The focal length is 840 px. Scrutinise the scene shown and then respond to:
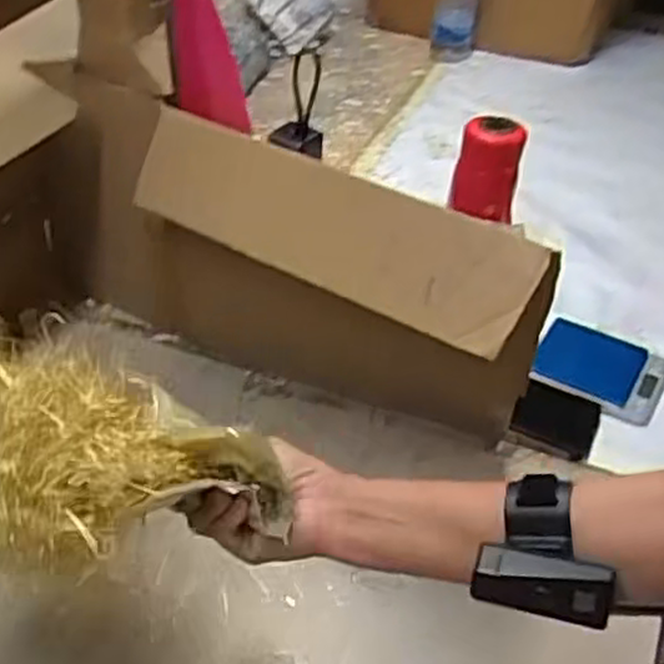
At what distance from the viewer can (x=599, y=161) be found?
135.6 cm

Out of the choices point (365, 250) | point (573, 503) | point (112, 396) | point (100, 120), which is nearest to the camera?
point (573, 503)

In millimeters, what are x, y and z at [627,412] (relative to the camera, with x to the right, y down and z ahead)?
(293, 83, 883)

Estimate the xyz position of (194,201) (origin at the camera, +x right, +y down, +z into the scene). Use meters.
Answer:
(-0.118, -0.110, 0.724)

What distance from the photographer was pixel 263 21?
163.1cm

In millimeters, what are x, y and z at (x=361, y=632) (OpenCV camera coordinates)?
(24, 237, 652)

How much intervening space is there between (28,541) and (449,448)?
465mm

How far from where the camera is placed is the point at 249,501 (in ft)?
1.694

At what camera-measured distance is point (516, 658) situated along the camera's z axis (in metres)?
0.632

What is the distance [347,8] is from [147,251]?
1.020m

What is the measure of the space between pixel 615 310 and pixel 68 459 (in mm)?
744

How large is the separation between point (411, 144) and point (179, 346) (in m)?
0.572

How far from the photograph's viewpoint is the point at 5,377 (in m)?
0.512

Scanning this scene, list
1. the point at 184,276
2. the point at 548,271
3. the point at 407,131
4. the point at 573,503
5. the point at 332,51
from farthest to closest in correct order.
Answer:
the point at 332,51 > the point at 407,131 > the point at 184,276 > the point at 548,271 > the point at 573,503

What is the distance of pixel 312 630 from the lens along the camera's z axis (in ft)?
2.145

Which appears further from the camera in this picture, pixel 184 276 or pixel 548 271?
pixel 184 276

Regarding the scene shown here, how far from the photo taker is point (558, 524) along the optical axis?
1.567ft

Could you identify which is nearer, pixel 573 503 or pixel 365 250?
pixel 573 503

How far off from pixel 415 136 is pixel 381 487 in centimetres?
90.3

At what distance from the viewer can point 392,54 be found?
165.9 centimetres

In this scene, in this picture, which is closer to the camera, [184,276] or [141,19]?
[141,19]

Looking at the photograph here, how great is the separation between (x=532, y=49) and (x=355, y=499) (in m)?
1.330

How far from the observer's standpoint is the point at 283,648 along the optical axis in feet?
2.107
